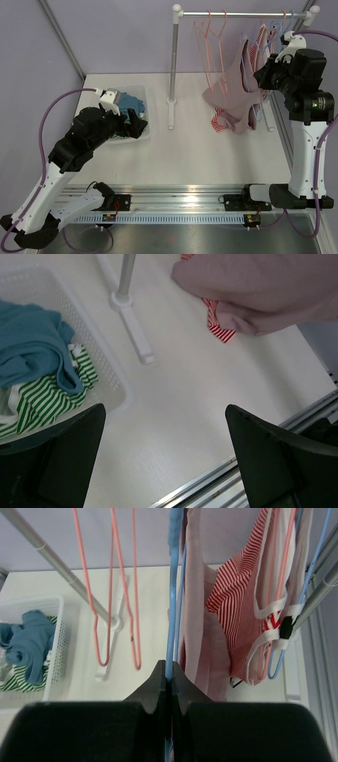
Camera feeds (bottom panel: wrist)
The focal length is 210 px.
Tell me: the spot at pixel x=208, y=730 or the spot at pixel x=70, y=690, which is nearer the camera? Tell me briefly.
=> Going with the spot at pixel x=208, y=730.
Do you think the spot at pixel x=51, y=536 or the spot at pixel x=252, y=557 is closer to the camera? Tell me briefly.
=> The spot at pixel x=252, y=557 is closer.
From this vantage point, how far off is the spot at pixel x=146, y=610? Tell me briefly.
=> The camera is 68.4 centimetres from the spot at pixel x=146, y=610.
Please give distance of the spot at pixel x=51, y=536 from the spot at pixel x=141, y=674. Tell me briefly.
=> Approximately 52.4 centimetres.
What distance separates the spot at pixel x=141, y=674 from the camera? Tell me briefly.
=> Estimated at 60.8 centimetres.
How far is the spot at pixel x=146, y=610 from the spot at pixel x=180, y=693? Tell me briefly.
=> Roughly 61.5 centimetres.
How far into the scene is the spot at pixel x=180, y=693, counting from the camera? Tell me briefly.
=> 8.6 centimetres from the camera.
